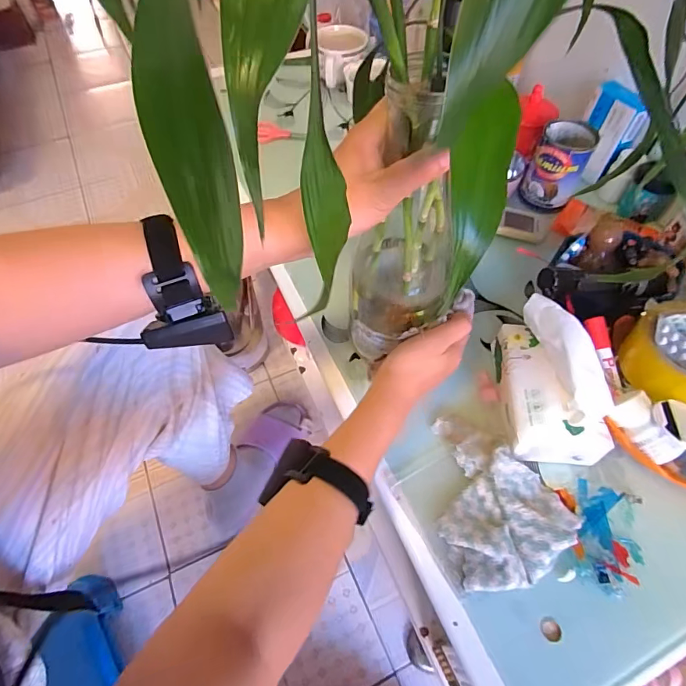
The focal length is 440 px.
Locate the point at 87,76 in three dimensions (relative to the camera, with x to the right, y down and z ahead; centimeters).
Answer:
(-98.6, -102.5, 168.0)

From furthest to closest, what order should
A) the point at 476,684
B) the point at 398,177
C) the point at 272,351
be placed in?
the point at 272,351
the point at 476,684
the point at 398,177

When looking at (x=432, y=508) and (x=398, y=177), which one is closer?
(x=398, y=177)

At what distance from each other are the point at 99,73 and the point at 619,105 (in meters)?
1.86

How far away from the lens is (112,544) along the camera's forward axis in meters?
0.80

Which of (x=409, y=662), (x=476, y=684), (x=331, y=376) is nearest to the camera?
(x=476, y=684)

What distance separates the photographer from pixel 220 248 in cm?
22.2

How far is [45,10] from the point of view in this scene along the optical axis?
181.4 cm

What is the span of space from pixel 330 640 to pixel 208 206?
752mm

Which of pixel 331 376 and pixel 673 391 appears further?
pixel 331 376

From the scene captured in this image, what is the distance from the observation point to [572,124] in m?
0.61

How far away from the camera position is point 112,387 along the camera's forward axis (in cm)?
43.5

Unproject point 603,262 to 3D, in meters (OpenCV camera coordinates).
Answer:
(0.310, -0.096, 0.518)

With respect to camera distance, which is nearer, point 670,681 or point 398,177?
point 398,177

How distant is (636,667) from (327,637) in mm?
494

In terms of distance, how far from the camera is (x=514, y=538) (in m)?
0.40

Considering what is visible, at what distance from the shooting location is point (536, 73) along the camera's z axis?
67.2cm

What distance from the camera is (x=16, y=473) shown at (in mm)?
404

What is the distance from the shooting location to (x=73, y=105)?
1560 millimetres

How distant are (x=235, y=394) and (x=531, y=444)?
41.5cm

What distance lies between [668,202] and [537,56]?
0.28m

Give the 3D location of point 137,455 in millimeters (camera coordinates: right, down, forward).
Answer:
(-233, 127, 495)

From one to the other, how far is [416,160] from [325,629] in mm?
742
